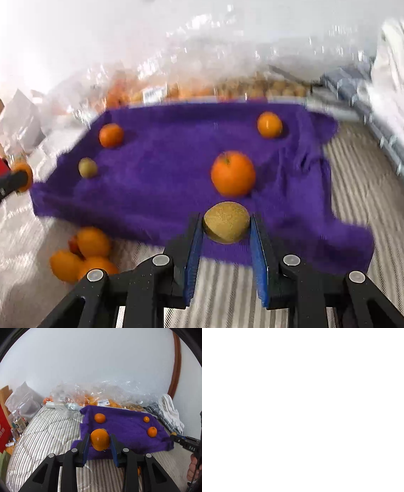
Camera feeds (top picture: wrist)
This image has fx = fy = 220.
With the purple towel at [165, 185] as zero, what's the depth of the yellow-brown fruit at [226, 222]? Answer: -14.0 cm.
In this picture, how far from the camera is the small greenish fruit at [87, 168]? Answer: 26.7 cm.
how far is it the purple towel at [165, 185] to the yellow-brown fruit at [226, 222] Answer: 15.0 cm.
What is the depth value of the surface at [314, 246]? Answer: 12.8 cm.
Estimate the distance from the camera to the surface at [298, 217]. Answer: 16.1 cm.
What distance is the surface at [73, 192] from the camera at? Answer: 26.6 cm.
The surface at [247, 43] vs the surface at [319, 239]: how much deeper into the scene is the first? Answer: 20.1 cm.
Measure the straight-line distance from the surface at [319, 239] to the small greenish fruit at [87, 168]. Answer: 27.8 cm.
